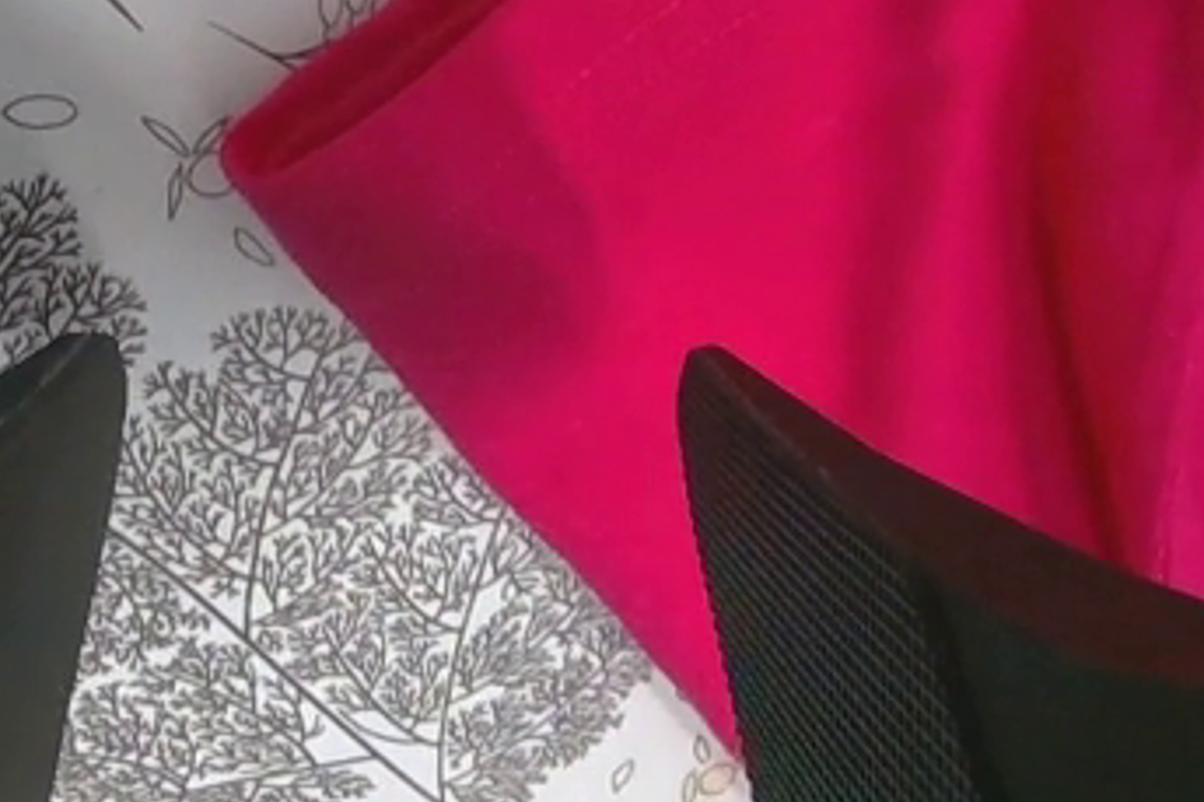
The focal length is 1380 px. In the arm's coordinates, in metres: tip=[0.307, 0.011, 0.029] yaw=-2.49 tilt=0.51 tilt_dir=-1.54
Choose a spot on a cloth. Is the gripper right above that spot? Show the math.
Cloth: pixel (1037, 57)
Spot straight below the gripper: (361, 328)
Gap right in the picture ~ 0.084 m
Gap up in the picture ~ 0.026 m
Picture right, in the arm's axes = (cos(yaw), sin(yaw)) = (cos(-2.49), sin(-2.49)) = (-0.795, -0.606)
Picture up, in the arm's axes = (-sin(yaw), cos(yaw)) = (0.606, -0.795)
Move = gap right * picture right + gap up * picture up = 0.084 * (-0.795, -0.606) + 0.026 * (0.606, -0.795) = (-0.051, -0.072) m
Target = tip + move = (0.307, 0.011) + (-0.051, -0.072) = (0.256, -0.061) m
Length of the move = sqrt((-0.051)**2 + (-0.072)**2) = 0.088 m
Lined up (within 0.02 m)? 0.088 >= 0.02, so no
